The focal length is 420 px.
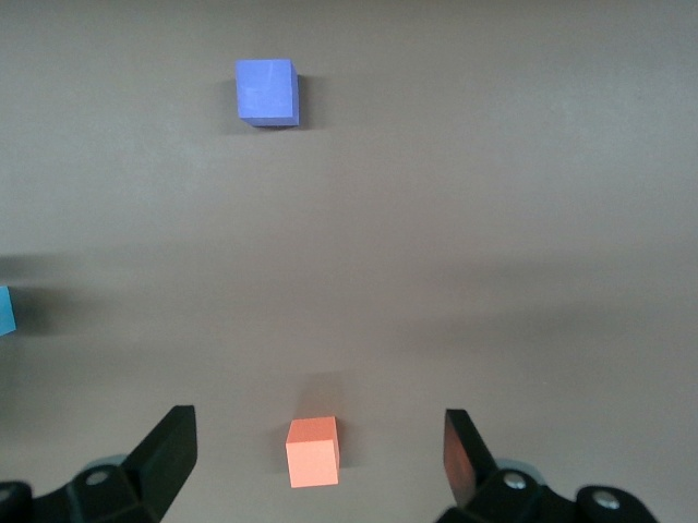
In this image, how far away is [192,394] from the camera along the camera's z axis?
577 millimetres

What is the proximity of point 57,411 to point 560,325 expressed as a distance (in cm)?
69.9

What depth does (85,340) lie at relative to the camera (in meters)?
0.561

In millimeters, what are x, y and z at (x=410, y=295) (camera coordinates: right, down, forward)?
(77, 43, 554)

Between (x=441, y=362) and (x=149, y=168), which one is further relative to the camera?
(x=441, y=362)

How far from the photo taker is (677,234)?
544mm

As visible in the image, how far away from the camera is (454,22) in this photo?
496mm

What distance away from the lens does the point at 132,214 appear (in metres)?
0.531

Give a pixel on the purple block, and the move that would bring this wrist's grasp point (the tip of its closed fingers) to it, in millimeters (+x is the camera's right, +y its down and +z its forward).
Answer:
(267,93), offset (-80, -243, 290)

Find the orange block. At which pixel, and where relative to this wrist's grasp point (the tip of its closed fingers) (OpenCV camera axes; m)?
[313,450], offset (-0.038, 0.178, 0.369)

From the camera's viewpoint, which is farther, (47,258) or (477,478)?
(47,258)

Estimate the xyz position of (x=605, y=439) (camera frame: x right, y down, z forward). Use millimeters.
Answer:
(362, 252, 595)

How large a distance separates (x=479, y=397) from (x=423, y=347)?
0.357 ft

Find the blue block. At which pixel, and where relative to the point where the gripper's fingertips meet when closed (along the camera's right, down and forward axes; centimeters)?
(5,311), offset (-43.7, 0.2, 37.7)

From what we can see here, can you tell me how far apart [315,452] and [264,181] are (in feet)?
1.143

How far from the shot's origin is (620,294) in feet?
1.829

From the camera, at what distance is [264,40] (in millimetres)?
497

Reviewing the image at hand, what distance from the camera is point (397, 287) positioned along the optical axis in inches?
21.73

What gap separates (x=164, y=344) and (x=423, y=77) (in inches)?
18.81

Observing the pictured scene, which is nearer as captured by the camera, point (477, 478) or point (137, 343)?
point (477, 478)
